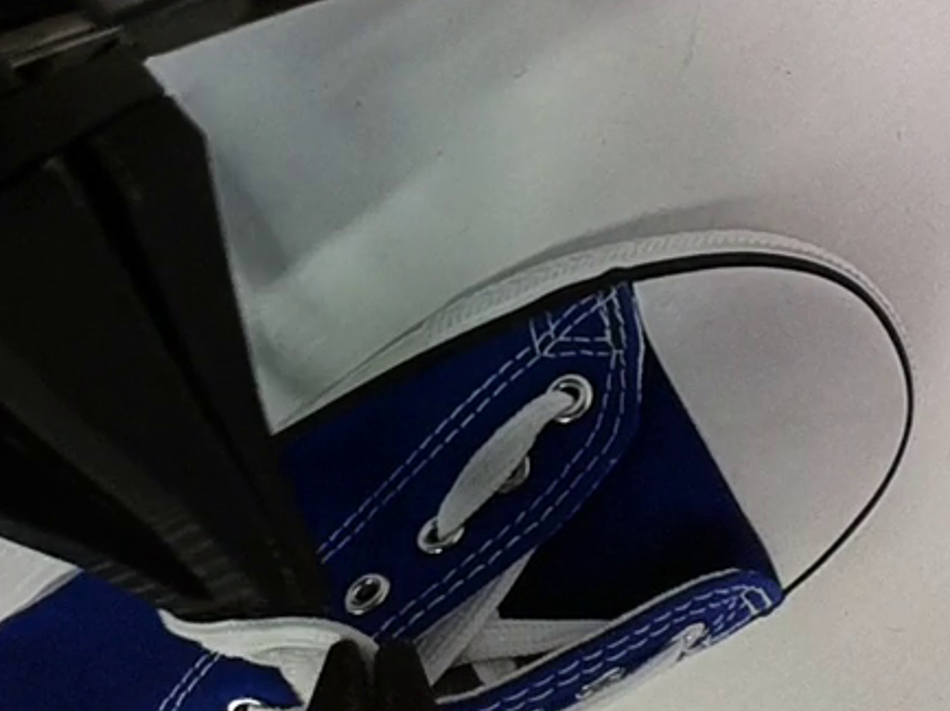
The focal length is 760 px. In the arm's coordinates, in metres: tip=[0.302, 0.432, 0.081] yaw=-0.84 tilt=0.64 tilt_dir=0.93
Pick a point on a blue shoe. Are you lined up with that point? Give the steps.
Blue shoe: pixel (519, 508)
Spot straight below the gripper: (392, 664)
Error right in the picture ≈ 0.019 m
Error up in the picture ≈ 0.017 m
Picture right, in the arm's axes = (cos(yaw), sin(yaw)) = (cos(-0.84), sin(-0.84)) = (0.667, -0.745)
Picture up, in the arm's axes = (-sin(yaw), cos(yaw)) = (0.745, 0.667)
Move = error right · picture right + error up · picture up = 0.019 · (0.667, -0.745) + 0.017 · (0.745, 0.667) = (0.025, -0.003) m
New position = tip + move = (0.302, 0.432) + (0.025, -0.003) = (0.327, 0.429) m
Length of the move = √(0.025² + (-0.003)²) = 0.025 m
Lined up (within 0.02 m)? 0.025 ≥ 0.02, so no
